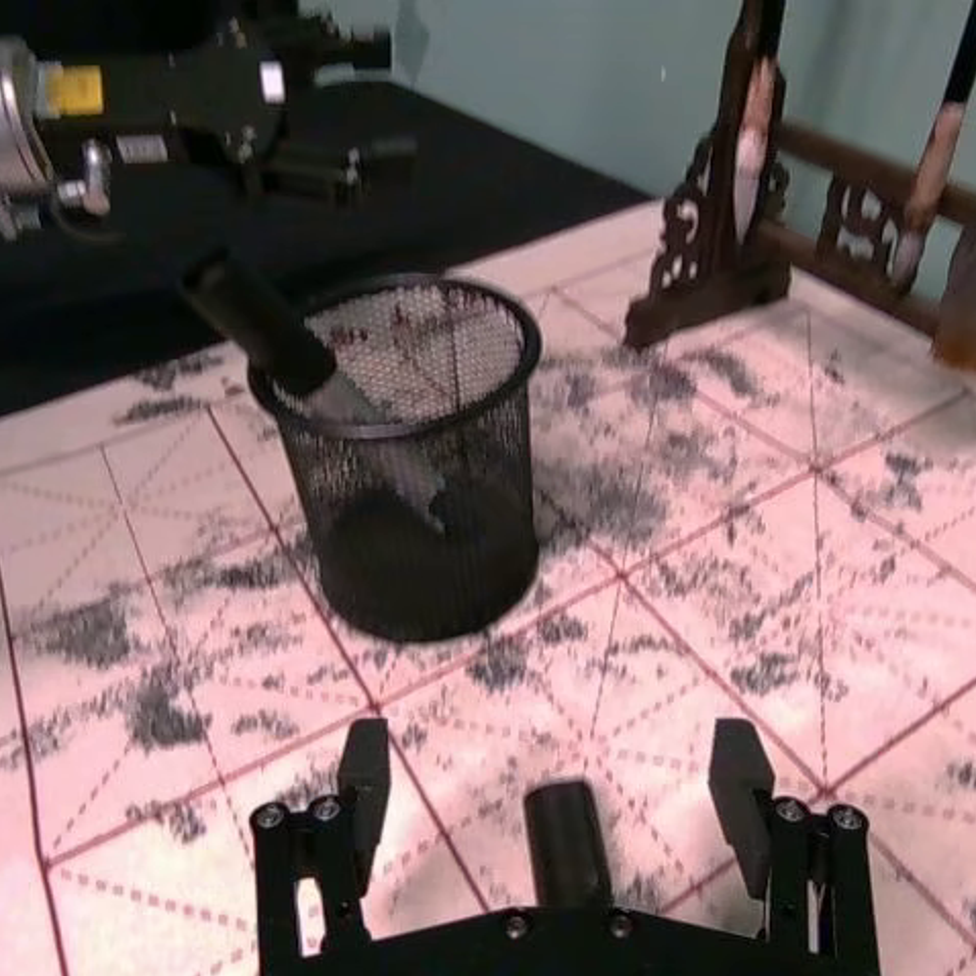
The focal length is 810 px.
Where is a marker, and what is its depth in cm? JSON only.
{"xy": [564, 842], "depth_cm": 20.7}
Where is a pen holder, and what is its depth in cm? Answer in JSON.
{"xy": [419, 513], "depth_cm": 24.2}
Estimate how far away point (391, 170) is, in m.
0.331
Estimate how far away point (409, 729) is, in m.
0.254
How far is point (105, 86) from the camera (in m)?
0.320
